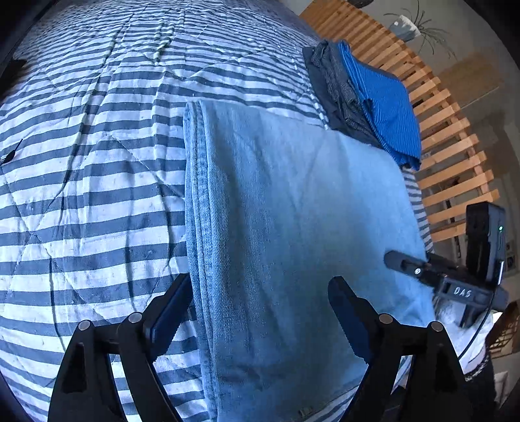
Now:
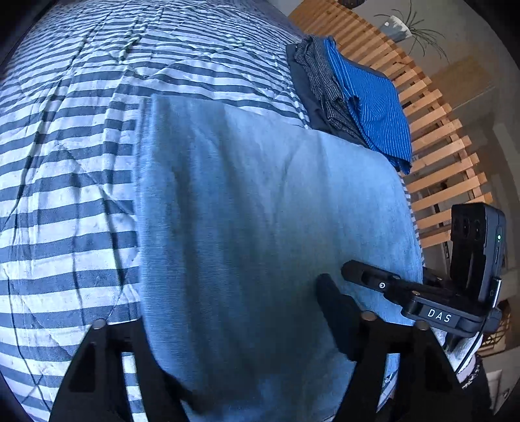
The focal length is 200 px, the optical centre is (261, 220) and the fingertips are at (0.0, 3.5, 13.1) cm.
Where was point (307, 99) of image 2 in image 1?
[325, 101]
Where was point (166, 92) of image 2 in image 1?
[204, 93]
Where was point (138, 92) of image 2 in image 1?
[179, 91]
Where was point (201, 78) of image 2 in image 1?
[233, 81]
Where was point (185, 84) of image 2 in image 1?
[219, 86]
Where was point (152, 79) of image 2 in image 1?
[190, 80]
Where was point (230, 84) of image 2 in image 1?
[259, 88]
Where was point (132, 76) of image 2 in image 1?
[172, 77]
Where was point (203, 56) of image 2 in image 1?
[232, 60]
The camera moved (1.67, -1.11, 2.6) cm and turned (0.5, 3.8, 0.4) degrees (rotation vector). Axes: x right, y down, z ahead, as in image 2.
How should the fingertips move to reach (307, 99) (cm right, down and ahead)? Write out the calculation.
Same point in image 1: (325, 101)
Lens distortion: too large to triangulate
Depth by eye: about 25.3 cm
Right of the camera: about 6.9 cm
Down from the camera: about -18.1 cm
From the fingertips = (right, down, depth) - fingertips = (6.9, -18.1, 25.3) - (0.0, 3.5, 13.1) = (6.9, -21.6, 12.2) cm
Between the fingers? no
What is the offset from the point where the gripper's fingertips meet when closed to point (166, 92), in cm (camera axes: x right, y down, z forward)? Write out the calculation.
Same point in image 1: (204, 93)
Lens distortion: too large to triangulate
Depth by eye: about 13.9 cm
Right of the camera: about -8.7 cm
Down from the camera: about -11.7 cm
From the fingertips = (right, down, depth) - fingertips = (-8.7, -11.7, 13.9) - (0.0, 3.5, 13.1) = (-8.7, -15.2, 0.8) cm
Between the fingers? no
